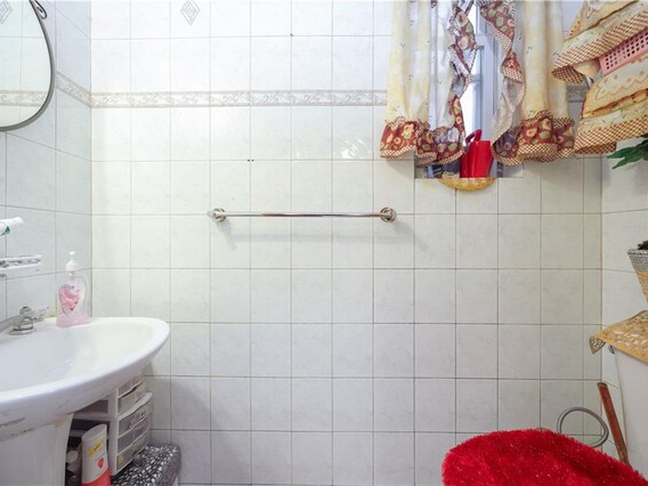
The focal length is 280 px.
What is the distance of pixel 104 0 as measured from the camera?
3.59 feet

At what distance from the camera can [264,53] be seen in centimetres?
112

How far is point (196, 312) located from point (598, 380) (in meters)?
1.61

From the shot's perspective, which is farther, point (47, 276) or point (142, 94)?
point (142, 94)

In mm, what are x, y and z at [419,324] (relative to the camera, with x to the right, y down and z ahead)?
(376, 327, 1143)

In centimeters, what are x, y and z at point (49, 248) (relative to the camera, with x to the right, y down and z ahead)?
(-96, 2, 94)

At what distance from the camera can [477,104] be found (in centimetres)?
129

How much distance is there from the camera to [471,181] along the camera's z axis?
3.73 ft

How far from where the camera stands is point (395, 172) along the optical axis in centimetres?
114

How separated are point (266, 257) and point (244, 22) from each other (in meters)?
0.94

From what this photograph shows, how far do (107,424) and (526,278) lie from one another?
1.58 m

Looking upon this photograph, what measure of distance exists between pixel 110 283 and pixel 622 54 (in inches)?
73.5

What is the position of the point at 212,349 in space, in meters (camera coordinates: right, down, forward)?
(-0.45, 0.43, 1.12)

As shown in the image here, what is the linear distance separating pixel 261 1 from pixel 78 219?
44.2 inches

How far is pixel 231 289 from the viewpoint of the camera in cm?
112

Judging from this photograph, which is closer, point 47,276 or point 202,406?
point 47,276

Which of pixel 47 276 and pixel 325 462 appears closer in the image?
pixel 47 276

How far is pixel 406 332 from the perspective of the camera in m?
1.14

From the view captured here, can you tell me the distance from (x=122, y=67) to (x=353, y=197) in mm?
1075

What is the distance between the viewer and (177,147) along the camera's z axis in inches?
44.0

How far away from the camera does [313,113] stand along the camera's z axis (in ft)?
3.70
